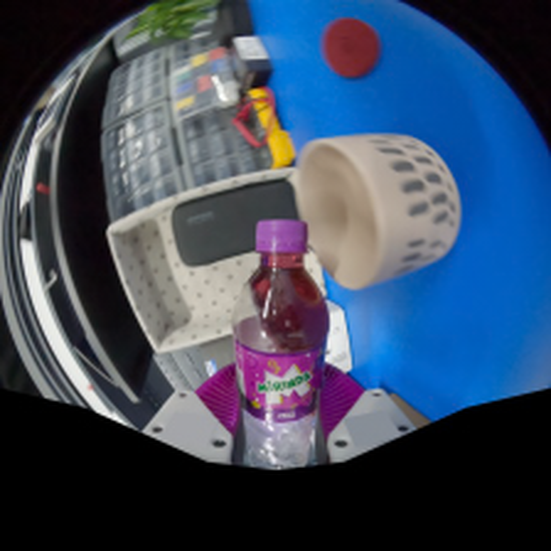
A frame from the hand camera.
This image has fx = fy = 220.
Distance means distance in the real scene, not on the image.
Length of the straight line joining the spot at (416, 215) and the spot at (136, 370)? Answer in a sentence.
Answer: Going straight from the spot at (416, 215) to the spot at (136, 370) covers 0.534 m.
What distance separates the spot at (321, 163) from the spot at (289, 338)? Answer in a sentence.
Answer: A string stretched from the spot at (321, 163) to the spot at (289, 338) would measure 0.113 m.
Give me the depth of the spot at (289, 338). Answer in a sentence.
Answer: In camera coordinates, the spot at (289, 338) has a depth of 0.096 m.
Give me the depth of the spot at (350, 161). Answer in a sentence.
Answer: The spot at (350, 161) appears at a camera distance of 0.083 m.
The spot at (321, 163) vs the spot at (148, 281): is the first one nearer the camera? Yes or no?
Answer: yes
I need to know which is nearer the camera, the spot at (136, 370) or the spot at (416, 215). Answer in a sentence.
Answer: Between the spot at (416, 215) and the spot at (136, 370), the nearer to the camera turns out to be the spot at (416, 215).
